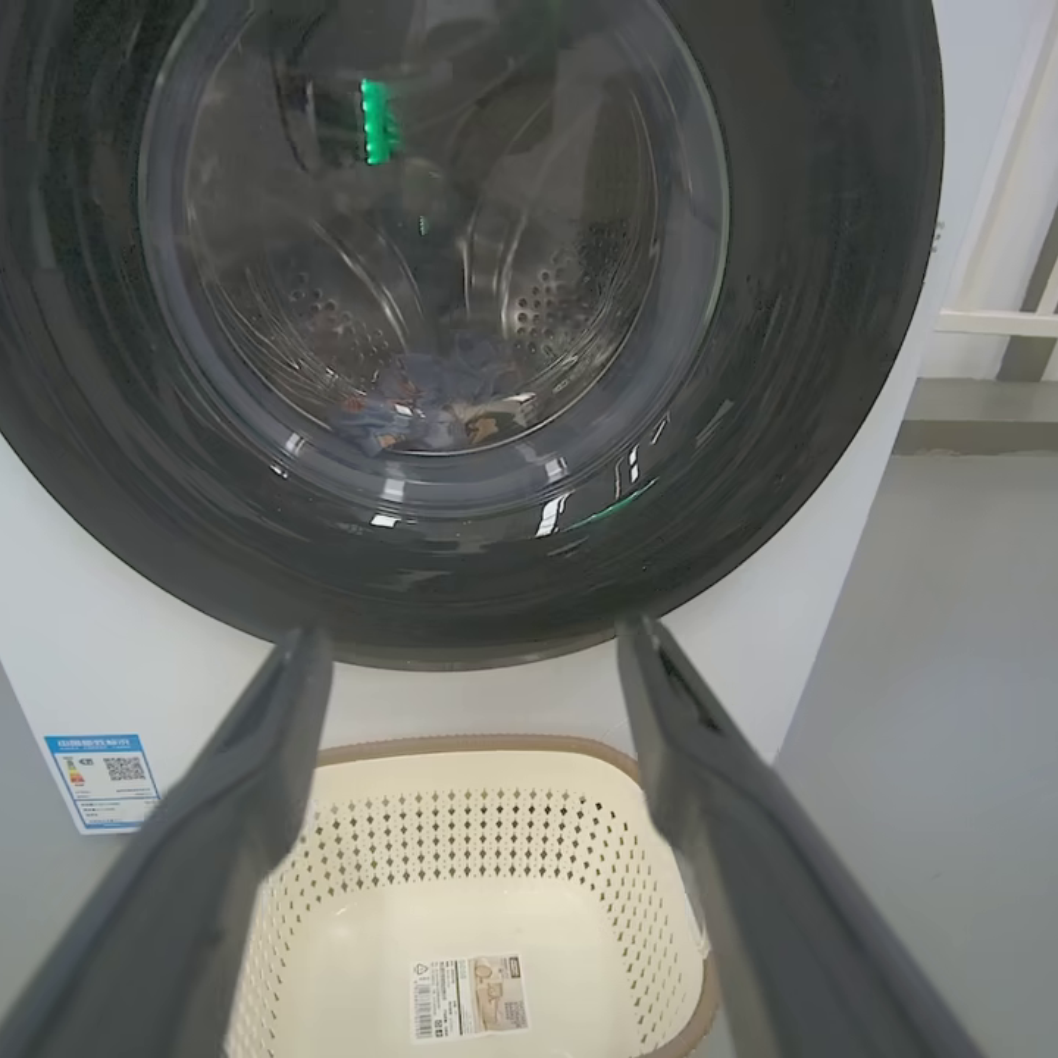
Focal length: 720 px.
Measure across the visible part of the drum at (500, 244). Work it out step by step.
Real span ≈ 28.9 cm
Edge pixels: (151, 249), (721, 241)
Span in pixels = √((721 - 151)² + (249 - 241)²) = 570 px
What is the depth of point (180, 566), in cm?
39.7
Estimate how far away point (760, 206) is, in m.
0.34
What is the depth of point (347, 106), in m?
0.35
